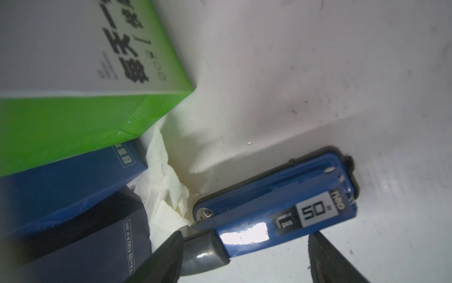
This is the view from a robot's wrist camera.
Work out how far left or right the blue-black stapler at (268, 215) is from the claw.

Just about 1.6 centimetres to the right.

Would you say the end effector should go up or down, in its camera view, to point directly at the blue-black stapler at (268, 215)?

Up.

